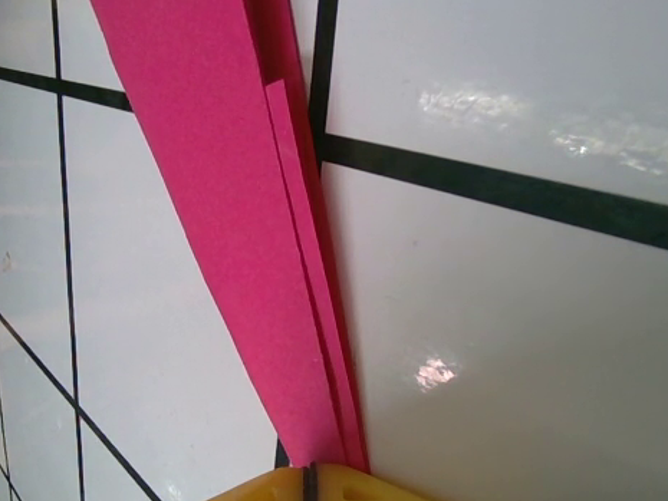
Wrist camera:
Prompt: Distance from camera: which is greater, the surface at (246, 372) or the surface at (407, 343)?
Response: surface at (246, 372)

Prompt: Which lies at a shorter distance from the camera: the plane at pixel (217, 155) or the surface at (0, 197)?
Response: plane at pixel (217, 155)

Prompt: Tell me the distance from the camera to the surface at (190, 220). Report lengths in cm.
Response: 10.7

